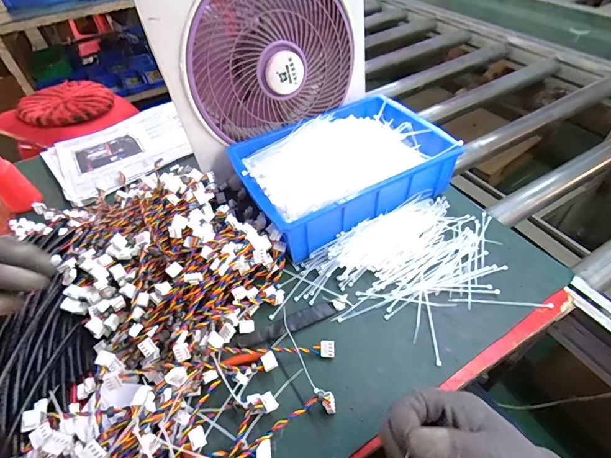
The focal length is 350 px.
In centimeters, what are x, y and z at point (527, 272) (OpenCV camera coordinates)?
(28.8, 5.7, 45.4)

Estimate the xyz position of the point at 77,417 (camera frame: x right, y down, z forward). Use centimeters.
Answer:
(-22.2, 18.3, 34.1)

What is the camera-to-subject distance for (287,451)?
33.6cm

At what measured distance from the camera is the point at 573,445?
2.985ft

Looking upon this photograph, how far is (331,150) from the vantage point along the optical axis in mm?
525

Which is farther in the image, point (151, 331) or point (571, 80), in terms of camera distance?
point (571, 80)

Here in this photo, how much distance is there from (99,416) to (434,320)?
36.7 centimetres

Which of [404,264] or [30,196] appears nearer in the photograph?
[404,264]

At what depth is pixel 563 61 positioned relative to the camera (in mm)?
911

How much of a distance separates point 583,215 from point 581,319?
112.6 centimetres

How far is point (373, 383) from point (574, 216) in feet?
4.408

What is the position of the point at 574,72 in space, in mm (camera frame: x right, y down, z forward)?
(667, -387, 868)

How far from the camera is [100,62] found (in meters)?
1.991

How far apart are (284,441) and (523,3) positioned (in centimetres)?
149.7

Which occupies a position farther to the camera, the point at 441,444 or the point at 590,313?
the point at 590,313

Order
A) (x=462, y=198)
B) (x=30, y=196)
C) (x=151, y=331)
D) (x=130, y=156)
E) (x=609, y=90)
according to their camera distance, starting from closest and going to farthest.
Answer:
(x=151, y=331) < (x=462, y=198) < (x=30, y=196) < (x=130, y=156) < (x=609, y=90)

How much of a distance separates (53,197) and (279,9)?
49.1 cm

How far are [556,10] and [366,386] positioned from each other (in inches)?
52.85

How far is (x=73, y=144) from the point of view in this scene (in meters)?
0.722

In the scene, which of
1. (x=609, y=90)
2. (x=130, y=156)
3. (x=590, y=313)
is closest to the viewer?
(x=590, y=313)

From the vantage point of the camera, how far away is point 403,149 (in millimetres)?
544

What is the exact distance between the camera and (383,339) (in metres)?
0.408

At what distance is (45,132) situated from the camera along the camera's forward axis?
1.170m
